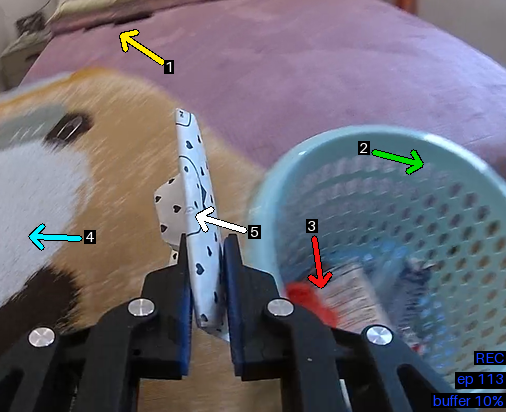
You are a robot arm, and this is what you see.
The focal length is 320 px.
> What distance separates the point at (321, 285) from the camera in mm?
336
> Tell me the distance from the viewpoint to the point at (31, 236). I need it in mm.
201
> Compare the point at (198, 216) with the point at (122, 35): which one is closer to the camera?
point at (198, 216)
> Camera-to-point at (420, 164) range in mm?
310
